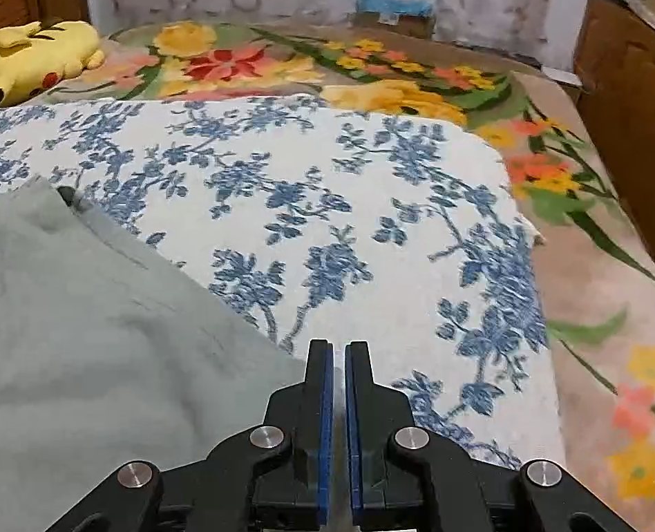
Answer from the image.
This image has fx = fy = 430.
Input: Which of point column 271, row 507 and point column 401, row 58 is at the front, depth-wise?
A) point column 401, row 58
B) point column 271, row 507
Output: B
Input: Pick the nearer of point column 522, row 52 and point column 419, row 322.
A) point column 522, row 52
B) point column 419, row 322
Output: B
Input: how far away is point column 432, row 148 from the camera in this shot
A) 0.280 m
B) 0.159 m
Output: A
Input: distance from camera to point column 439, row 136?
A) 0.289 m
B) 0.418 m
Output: A
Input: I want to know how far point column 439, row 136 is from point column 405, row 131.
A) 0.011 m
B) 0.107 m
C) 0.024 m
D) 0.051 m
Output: C
